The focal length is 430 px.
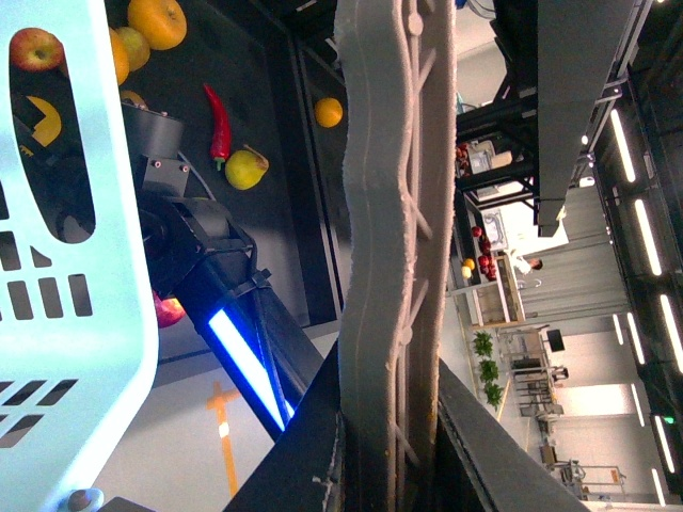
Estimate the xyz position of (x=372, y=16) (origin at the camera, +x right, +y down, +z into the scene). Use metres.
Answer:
(0.005, -0.039, 0.068)

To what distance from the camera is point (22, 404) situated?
0.201 meters

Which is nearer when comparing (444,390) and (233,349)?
(444,390)

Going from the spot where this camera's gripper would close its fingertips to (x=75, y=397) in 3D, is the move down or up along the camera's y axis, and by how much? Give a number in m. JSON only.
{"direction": "down", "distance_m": 0.044}

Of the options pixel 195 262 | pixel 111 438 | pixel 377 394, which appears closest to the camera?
pixel 377 394

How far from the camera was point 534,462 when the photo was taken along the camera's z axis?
6.3 centimetres

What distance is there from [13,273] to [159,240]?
0.292 feet

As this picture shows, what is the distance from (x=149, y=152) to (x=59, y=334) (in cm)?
13.8

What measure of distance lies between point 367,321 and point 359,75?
1.60 inches

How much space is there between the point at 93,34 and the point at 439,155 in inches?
7.59

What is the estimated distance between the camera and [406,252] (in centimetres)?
6.7

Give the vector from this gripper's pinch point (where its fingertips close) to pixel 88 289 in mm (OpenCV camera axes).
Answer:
(-139, -6, 115)

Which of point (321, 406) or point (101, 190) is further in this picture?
point (101, 190)

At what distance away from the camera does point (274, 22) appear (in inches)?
37.74

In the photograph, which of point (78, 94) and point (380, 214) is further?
point (78, 94)

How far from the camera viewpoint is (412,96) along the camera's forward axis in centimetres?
6.9

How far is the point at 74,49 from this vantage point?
0.631ft

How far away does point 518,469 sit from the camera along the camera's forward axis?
61mm

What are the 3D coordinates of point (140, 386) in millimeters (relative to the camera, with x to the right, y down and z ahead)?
(-102, 64, 214)

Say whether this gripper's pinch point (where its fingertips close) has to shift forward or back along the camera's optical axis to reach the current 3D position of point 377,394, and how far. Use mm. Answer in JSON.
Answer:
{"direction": "back", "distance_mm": 35}

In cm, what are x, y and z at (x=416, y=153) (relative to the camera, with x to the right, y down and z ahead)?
(1.3, -1.8, 7.3)

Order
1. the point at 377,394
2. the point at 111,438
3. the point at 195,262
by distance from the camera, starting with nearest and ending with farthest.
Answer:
the point at 377,394, the point at 111,438, the point at 195,262

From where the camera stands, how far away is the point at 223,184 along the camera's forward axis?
0.775 m

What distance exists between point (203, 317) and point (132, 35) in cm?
50.6

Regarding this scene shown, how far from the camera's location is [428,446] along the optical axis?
7.2 cm

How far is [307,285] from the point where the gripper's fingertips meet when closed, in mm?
853
